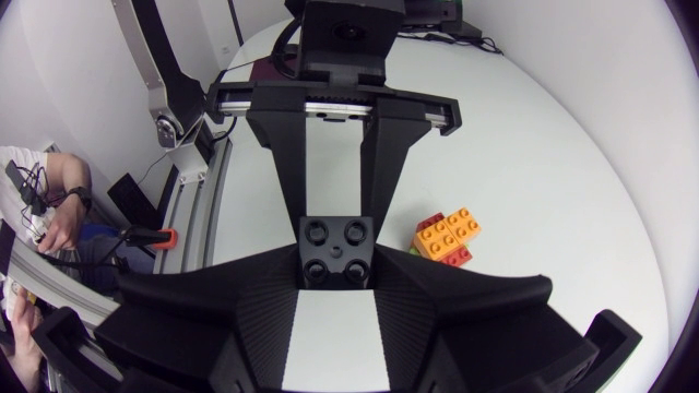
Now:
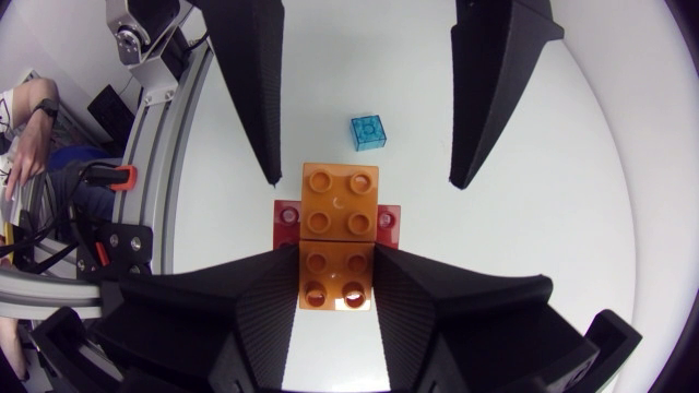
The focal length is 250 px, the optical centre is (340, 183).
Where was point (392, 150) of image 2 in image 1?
hidden
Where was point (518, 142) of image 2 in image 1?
[495, 175]
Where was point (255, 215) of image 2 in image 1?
hidden
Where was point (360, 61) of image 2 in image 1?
[352, 140]
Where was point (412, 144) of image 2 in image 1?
[402, 197]
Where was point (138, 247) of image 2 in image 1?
hidden
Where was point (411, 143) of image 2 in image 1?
[401, 196]
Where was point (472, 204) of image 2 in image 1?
hidden
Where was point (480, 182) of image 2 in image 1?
hidden
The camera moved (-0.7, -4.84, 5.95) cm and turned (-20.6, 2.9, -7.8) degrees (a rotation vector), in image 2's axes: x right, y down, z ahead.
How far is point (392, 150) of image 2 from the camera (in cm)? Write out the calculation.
Same point in image 1: hidden, so can't triangulate
Depth ≈ 27.1 cm
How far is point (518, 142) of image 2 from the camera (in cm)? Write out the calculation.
Same point in image 1: (495, 175)
Lens distortion: too large to triangulate
Depth ≈ 28.4 cm
